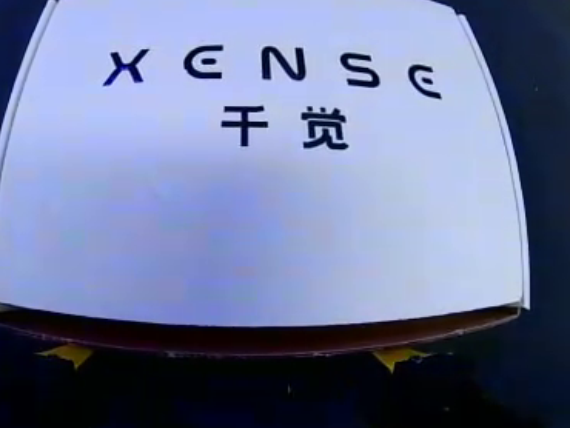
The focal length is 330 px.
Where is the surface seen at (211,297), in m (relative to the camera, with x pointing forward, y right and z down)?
(0.074, -0.017, 0.020)

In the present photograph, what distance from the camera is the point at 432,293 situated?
8.4 centimetres

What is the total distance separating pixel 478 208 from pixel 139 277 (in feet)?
0.34

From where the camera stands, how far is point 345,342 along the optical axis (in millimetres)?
83

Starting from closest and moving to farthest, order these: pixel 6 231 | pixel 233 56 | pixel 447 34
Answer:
1. pixel 6 231
2. pixel 233 56
3. pixel 447 34

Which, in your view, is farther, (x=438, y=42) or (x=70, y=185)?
(x=438, y=42)

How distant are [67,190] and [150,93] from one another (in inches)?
1.51

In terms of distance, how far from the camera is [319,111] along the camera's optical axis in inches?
3.71

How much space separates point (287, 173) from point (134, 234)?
4.3 cm

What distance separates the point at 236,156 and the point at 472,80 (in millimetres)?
105

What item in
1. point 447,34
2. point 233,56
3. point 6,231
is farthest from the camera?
point 447,34

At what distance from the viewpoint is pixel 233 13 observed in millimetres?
103

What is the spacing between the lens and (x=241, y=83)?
0.09 m

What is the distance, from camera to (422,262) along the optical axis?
86 millimetres

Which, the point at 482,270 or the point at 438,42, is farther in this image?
the point at 438,42

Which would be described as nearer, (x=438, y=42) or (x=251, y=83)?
(x=251, y=83)

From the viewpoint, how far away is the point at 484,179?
0.10 m

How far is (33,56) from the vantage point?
0.08 metres

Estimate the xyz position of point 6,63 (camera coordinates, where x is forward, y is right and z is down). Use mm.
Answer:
(126, -161, -94)

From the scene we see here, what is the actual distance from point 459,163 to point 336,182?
0.157 feet

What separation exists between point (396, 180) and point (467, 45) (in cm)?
9.0

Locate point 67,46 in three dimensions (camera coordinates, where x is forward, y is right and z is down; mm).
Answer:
(86, -75, -62)

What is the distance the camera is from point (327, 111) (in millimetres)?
95
